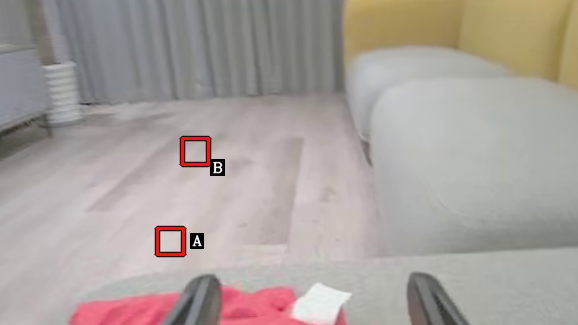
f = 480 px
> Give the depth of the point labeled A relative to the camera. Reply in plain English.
Roughly 1.38 m.
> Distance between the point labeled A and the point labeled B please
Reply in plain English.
Best guess: 0.96 m.
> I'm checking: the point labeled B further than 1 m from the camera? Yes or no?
Yes.
